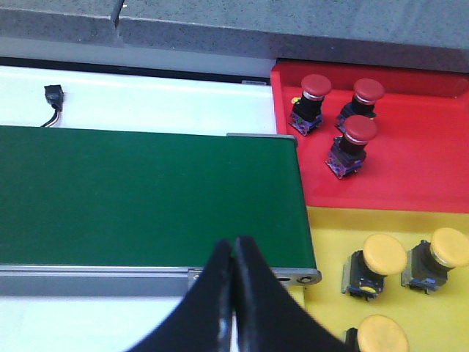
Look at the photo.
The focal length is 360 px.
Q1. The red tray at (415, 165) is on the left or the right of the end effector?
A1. Going by the photo, right.

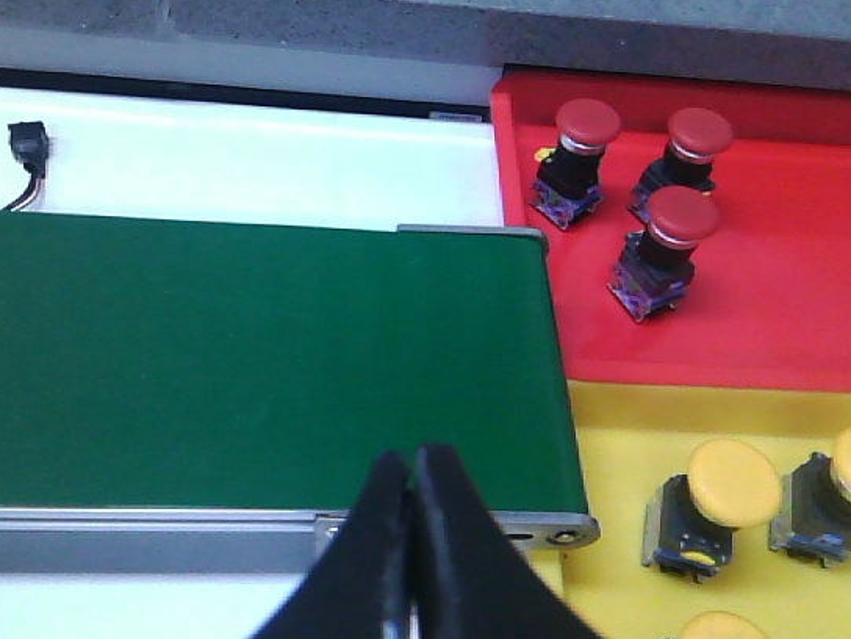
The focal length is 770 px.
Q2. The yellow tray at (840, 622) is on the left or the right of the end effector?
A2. Going by the photo, right.

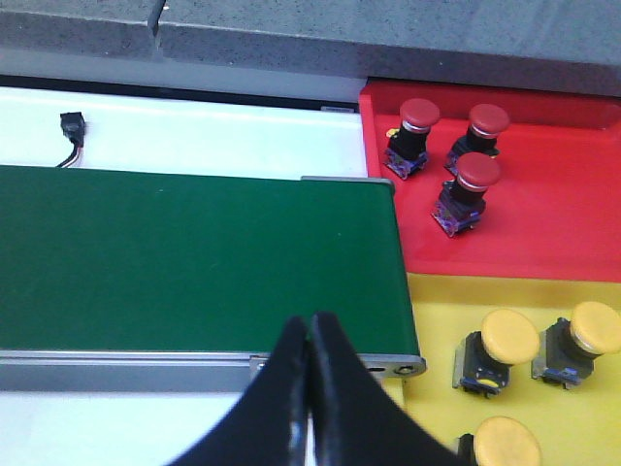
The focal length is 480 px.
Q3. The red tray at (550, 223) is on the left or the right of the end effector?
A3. Going by the photo, right.

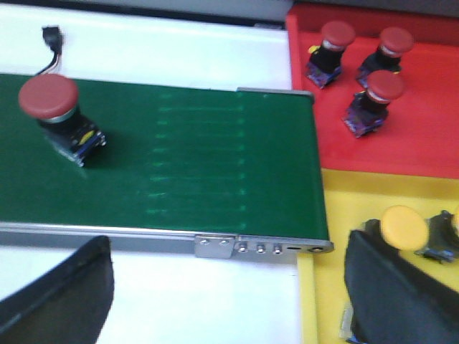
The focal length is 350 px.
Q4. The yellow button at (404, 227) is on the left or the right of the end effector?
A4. Going by the photo, right.

